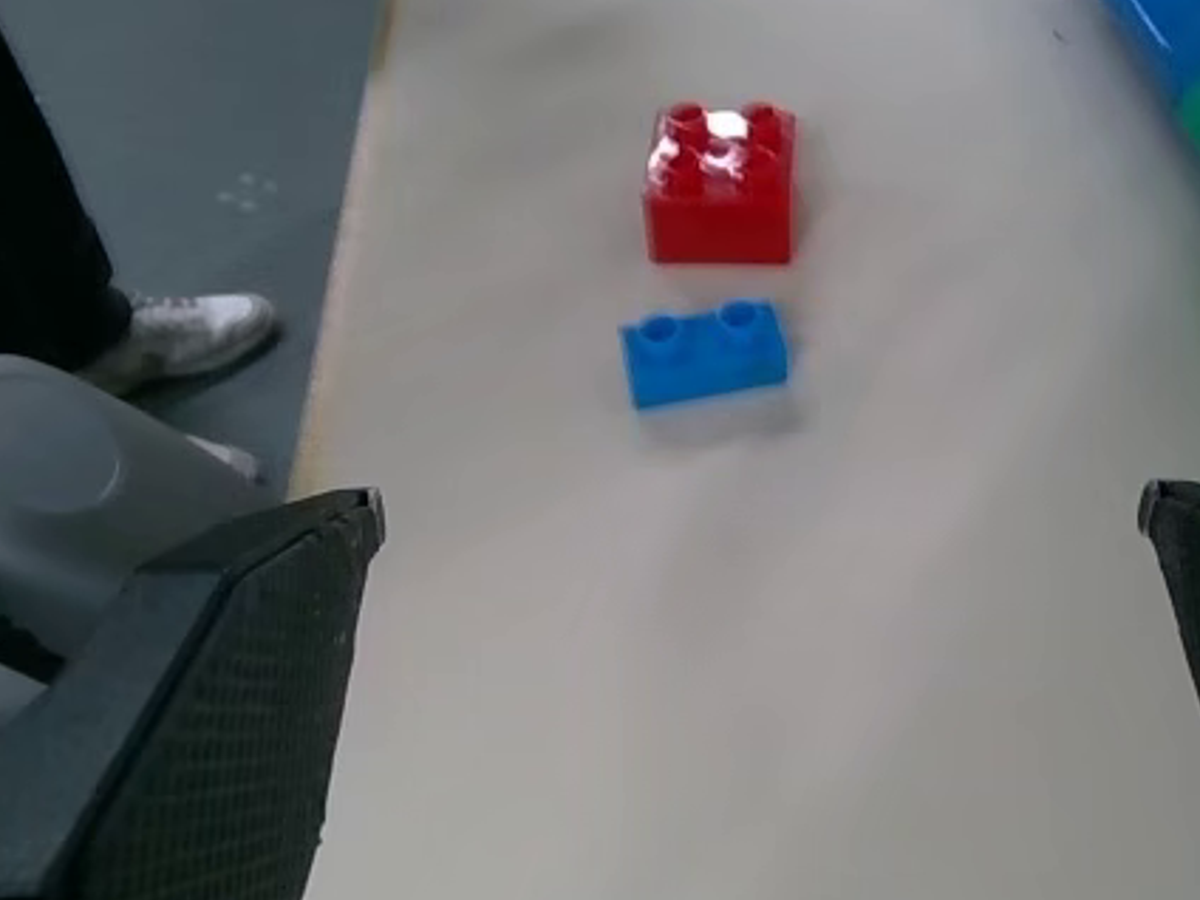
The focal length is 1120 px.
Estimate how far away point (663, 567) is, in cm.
20.1
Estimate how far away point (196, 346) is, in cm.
105.0
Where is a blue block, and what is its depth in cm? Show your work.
Location: (706, 349)
Edge pixels: (625, 369), (784, 339)
Apparent size = √((784 - 625)² + (369 - 339)²) = 162 px
Physical size ≈ 3.2 cm
Distance = focal length · physical size / apparent size = 1120 · 3.2 / 162 = 22.1 cm
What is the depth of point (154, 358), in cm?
104.5
